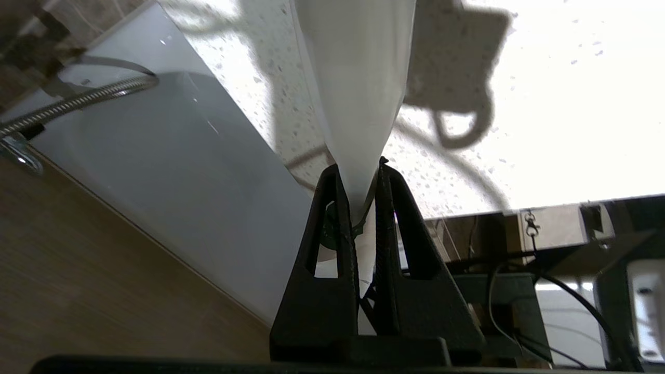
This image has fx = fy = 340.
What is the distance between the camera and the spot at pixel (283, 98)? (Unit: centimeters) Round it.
21 centimeters
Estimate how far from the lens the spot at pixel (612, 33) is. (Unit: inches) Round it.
6 inches
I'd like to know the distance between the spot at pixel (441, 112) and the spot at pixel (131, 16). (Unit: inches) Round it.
19 inches
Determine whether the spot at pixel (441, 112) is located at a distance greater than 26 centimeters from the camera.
no
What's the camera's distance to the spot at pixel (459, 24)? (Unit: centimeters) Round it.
16 centimeters
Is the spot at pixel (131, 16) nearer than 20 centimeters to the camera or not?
no
